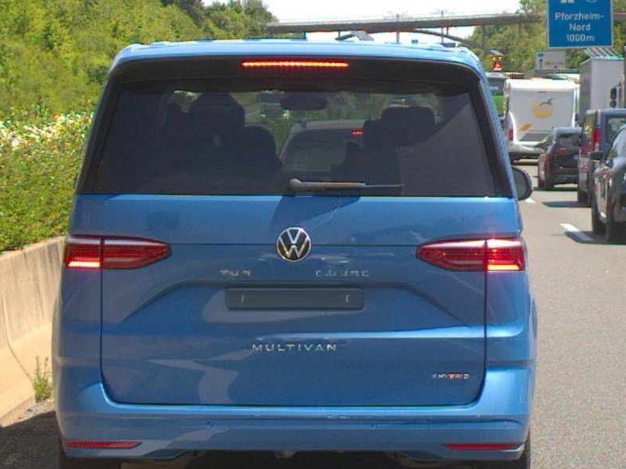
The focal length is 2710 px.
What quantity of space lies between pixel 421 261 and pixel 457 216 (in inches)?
8.5

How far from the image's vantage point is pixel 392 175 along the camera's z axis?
402 inches

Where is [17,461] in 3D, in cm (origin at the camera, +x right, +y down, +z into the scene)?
(-136, 104, 1257)

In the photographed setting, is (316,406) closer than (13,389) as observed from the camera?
Yes

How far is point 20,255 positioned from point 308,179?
5.47m

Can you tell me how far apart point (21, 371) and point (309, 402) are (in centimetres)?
452

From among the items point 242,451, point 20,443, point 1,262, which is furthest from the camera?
point 1,262

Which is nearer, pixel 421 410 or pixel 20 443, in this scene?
pixel 421 410

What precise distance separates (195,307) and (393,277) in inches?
29.7

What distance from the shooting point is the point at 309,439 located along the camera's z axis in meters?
10.1

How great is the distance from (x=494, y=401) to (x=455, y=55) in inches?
51.7

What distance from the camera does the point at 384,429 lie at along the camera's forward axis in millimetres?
10019

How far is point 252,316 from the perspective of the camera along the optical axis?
1014 centimetres

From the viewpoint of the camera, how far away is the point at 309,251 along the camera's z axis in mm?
9797

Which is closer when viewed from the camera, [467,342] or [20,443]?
[467,342]

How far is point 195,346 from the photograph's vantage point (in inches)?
399

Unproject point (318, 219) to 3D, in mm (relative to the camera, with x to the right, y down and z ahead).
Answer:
(21, -55, 10098)

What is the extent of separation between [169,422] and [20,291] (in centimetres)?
492

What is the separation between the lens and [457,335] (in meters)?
10.2

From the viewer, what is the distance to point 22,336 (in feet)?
48.4

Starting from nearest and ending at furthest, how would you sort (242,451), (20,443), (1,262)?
(242,451) → (20,443) → (1,262)

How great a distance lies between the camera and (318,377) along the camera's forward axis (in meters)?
10.1

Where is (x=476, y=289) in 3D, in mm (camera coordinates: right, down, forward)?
(610, 206, 10128)
